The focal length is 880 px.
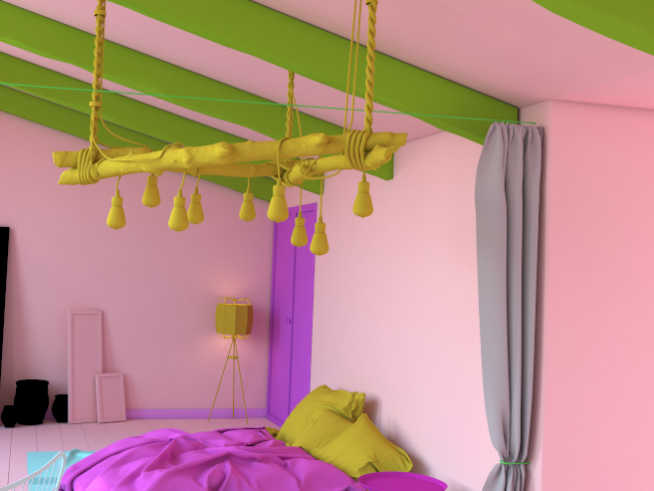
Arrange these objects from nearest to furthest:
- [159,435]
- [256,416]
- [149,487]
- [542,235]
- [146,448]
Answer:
[542,235]
[149,487]
[146,448]
[159,435]
[256,416]

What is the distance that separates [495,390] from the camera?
210 inches

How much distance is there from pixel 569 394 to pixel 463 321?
1.09 m

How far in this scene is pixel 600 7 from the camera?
3.45 meters

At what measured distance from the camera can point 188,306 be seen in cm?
1066

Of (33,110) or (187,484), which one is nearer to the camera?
(187,484)

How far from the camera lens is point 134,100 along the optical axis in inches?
340

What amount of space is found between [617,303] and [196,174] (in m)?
2.66

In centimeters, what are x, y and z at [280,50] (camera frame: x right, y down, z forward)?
(-27, -114, 514)

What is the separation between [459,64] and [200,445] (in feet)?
12.1

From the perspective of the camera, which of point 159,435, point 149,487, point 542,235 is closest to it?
point 542,235

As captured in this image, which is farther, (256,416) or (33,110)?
(256,416)

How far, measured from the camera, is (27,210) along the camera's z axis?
10.1m

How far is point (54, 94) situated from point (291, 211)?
3135mm

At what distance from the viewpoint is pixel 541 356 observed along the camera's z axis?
5333mm

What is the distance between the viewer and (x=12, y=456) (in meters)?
8.14

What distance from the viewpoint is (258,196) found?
35.5ft

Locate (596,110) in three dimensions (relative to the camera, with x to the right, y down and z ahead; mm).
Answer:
(1634, -823, 5447)

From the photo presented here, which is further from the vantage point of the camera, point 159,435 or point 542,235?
point 159,435

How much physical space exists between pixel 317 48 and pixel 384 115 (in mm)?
1553

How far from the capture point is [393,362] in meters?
7.36

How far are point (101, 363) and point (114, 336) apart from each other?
36 cm

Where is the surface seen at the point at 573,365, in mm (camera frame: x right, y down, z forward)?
(1466, 710, 5367)
